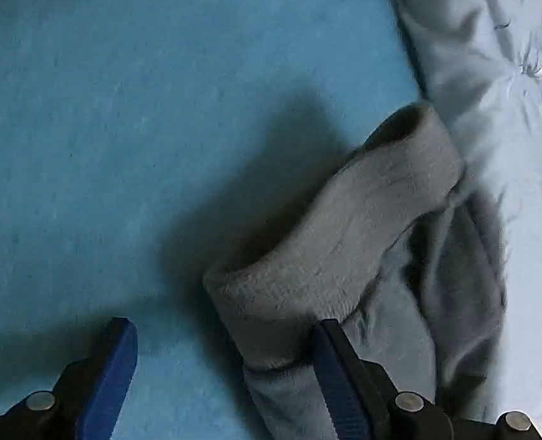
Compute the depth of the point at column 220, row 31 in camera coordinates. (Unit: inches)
5.8 in.
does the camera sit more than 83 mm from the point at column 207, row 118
Yes.
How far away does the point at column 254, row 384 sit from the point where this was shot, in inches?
5.1 in.
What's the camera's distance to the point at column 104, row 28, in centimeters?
11.2 cm.
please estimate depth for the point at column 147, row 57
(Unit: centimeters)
12.4 cm.
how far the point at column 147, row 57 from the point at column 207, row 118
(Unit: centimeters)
3.2 cm.
